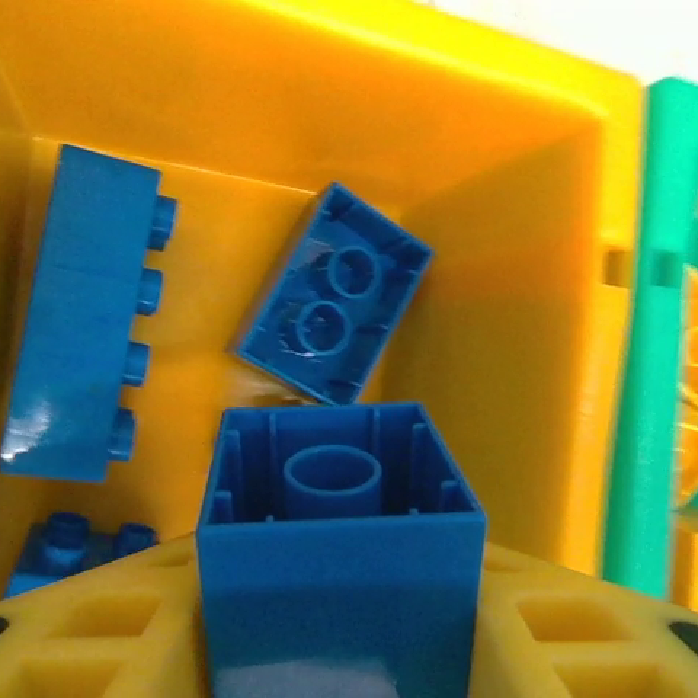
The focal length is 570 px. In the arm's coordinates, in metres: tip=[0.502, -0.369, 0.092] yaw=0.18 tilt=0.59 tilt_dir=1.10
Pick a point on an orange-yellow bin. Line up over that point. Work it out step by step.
Orange-yellow bin: pixel (314, 87)
Going straight down, the gripper lands at: (337, 562)
Gap right in the image ≈ -0.003 m
Gap up in the image ≈ 0.080 m
Image right, in the arm's axes = (cos(yaw), sin(yaw)) = (cos(0.18), sin(0.18)) = (0.984, 0.179)
Image up, in the arm's axes = (-sin(yaw), cos(yaw)) = (-0.179, 0.984)
Move = gap right × image right + gap up × image up = -0.003 × (0.984, 0.179) + 0.080 × (-0.179, 0.984) = (-0.017, 0.078) m
New position = tip + move = (0.502, -0.369) + (-0.017, 0.078) = (0.485, -0.291) m
Length of the move = √((-0.017)² + 0.078²) = 0.080 m
Already lined up (within 0.02 m)? 0.080 ≥ 0.02, so no
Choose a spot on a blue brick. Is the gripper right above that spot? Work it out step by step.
Blue brick: pixel (339, 583)
Going straight down, the gripper lands at: (337, 562)
Gap right in the image ≈ -0.011 m
Gap up in the image ≈ 0.008 m, after correcting for the viewing angle (in raw pixels, the point is below the landing spot)
Image right, in the arm's axes = (cos(yaw), sin(yaw)) = (cos(0.18), sin(0.18)) = (0.984, 0.179)
Image up, in the arm's axes = (-sin(yaw), cos(yaw)) = (-0.179, 0.984)
Move = gap right × image right + gap up × image up = -0.011 × (0.984, 0.179) + 0.008 × (-0.179, 0.984) = (-0.012, 0.006) m
New position = tip + move = (0.502, -0.369) + (-0.012, 0.006) = (0.490, -0.363) m
Length of the move = √((-0.012)² + 0.006²) = 0.013 m
Lined up (within 0.02 m)? 0.013 < 0.02, so yes
